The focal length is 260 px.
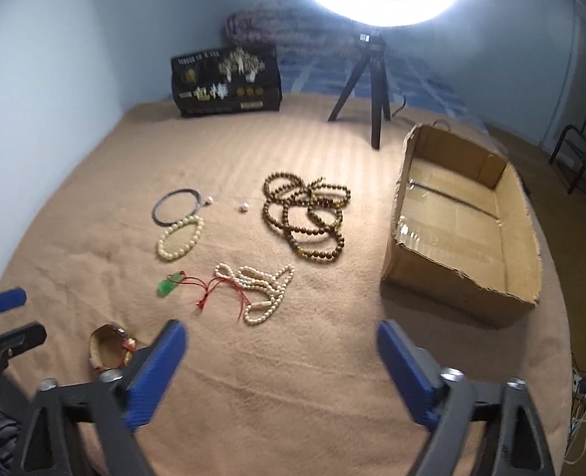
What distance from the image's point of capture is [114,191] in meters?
0.369

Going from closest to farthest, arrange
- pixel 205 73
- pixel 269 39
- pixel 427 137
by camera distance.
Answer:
pixel 427 137 < pixel 205 73 < pixel 269 39

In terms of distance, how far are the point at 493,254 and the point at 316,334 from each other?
9.83 inches

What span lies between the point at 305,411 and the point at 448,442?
0.566 feet

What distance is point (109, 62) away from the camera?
0.440 metres

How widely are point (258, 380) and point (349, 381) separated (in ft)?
0.260

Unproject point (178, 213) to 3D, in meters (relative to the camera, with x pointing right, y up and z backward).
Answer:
(-0.154, 0.034, -0.324)

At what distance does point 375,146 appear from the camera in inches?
15.89

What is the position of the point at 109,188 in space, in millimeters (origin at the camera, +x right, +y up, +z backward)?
(-332, 95, -376)

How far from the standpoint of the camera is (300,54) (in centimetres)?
88.4

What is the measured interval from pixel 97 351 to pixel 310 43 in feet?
4.053

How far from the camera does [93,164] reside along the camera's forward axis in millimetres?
441

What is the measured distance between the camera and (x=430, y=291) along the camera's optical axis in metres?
0.215

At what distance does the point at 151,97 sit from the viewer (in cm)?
65.6

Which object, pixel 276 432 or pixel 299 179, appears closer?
pixel 276 432

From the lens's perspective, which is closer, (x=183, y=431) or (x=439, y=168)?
(x=183, y=431)

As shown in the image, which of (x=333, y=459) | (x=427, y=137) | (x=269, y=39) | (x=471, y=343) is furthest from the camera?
(x=269, y=39)

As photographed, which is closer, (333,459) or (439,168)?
(333,459)

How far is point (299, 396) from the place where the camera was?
18.9 centimetres

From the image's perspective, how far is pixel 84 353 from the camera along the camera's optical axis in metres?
0.204

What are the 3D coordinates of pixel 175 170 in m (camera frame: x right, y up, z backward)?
(-0.192, 0.114, -0.385)

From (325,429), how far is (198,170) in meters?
0.383

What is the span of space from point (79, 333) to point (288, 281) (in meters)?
0.271
